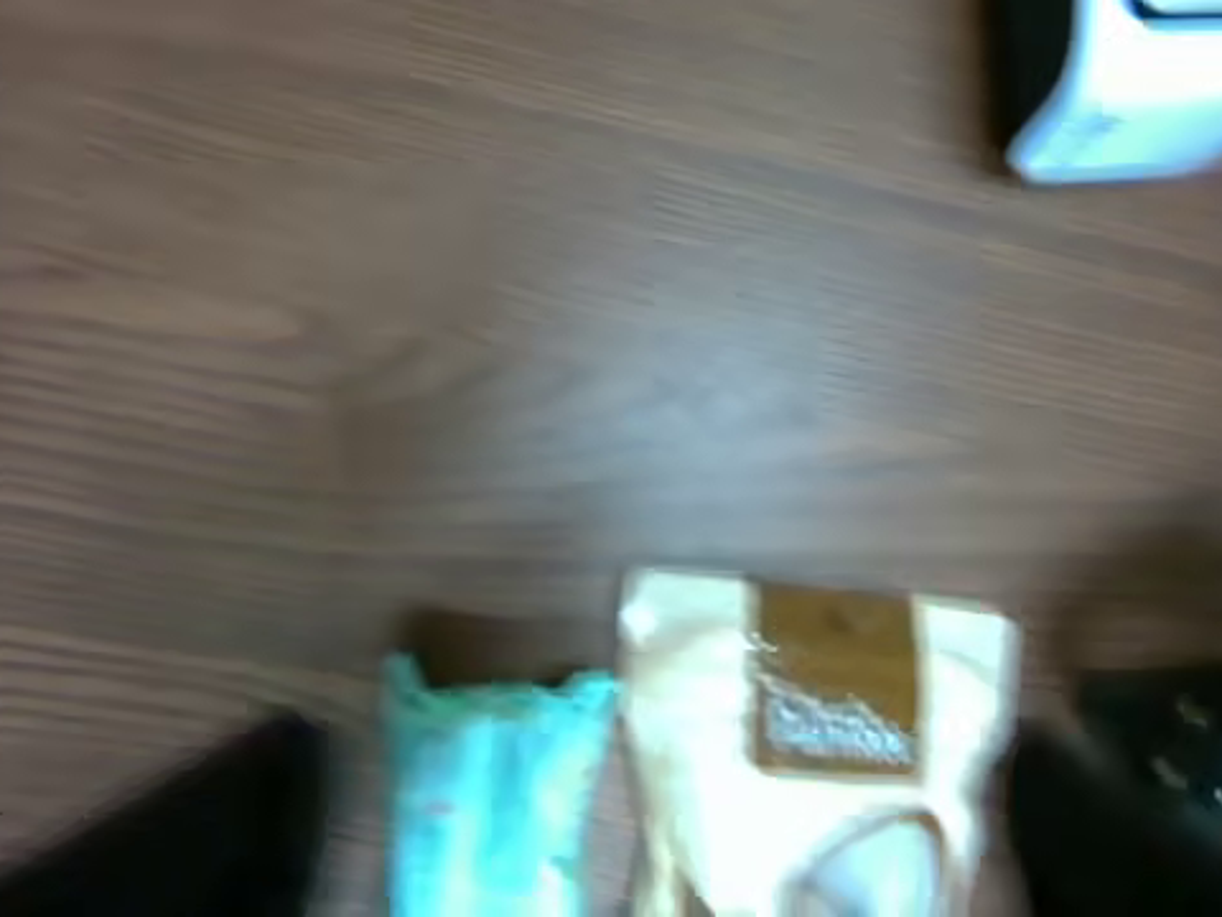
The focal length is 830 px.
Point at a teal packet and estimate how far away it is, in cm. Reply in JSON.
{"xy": [497, 747], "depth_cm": 26.7}
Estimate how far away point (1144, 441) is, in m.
0.336
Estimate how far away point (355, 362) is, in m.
0.289
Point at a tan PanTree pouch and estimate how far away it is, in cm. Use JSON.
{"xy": [821, 699], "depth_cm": 28.9}
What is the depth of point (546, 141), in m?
0.298
